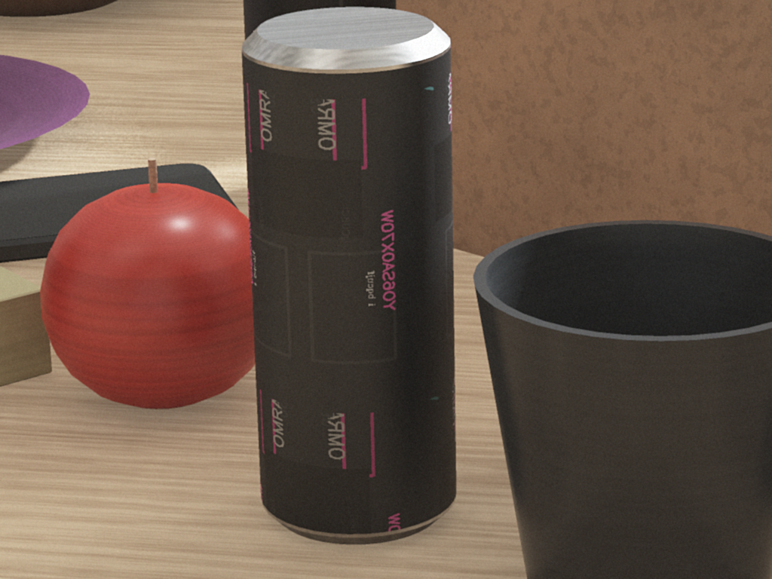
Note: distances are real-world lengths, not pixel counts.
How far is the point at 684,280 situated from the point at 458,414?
117 millimetres

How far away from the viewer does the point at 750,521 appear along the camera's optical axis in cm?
57.6

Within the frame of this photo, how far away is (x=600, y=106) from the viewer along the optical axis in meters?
0.80

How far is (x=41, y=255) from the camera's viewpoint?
0.86 m

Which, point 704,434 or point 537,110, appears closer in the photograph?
point 704,434

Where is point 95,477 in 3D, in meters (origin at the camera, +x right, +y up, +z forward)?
(-0.082, -0.053, 0.680)

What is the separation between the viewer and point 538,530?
587mm

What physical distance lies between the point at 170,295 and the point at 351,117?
0.393 ft

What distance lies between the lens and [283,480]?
634mm

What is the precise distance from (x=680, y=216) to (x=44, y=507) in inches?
9.46

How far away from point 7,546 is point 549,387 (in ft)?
0.54

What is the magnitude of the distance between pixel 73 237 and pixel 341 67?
147 millimetres

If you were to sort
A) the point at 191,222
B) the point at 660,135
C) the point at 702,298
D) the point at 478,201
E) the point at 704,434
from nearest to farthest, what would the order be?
the point at 704,434
the point at 702,298
the point at 191,222
the point at 660,135
the point at 478,201

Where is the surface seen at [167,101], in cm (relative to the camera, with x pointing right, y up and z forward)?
(-9.6, 8.2, 105.6)

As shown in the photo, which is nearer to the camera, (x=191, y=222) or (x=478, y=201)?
(x=191, y=222)

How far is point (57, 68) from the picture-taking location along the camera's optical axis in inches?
41.40

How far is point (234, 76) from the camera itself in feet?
3.59

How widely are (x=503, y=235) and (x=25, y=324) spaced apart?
18.3cm

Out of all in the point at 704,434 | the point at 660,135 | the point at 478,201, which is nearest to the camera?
the point at 704,434

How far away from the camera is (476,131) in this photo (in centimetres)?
83.8

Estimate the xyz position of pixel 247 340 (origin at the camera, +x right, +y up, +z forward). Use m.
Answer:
(-0.041, -0.015, 0.707)

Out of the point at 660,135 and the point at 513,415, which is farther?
the point at 660,135

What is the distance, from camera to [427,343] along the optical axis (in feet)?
2.04
